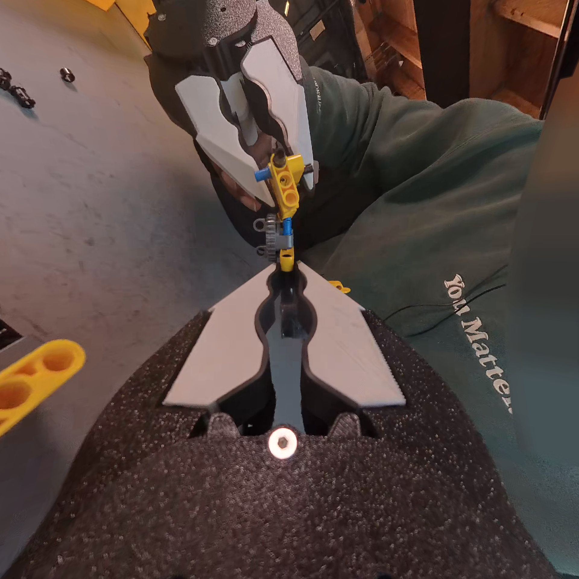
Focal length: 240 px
Which of the green sweatshirt at (407, 188) or the grey gear at (270, 238) is the shorter distance from the camera? The grey gear
How far back from the lens is the loose yellow beam at (37, 372)? No need to be exact. 0.04 metres
Estimate the camera's range to the blue pin at (286, 227). No need to be exact. 0.13 metres
I want to know how far the small yellow connector at (286, 260) is from the camera. No need to be exact. 0.13 metres
From where this photo was taken, how far away is the surface at (329, 17)? No need to be exact. 4.11 metres
Verify: the surface at (31, 55) has smaller depth from the camera than the surface at (155, 374). No
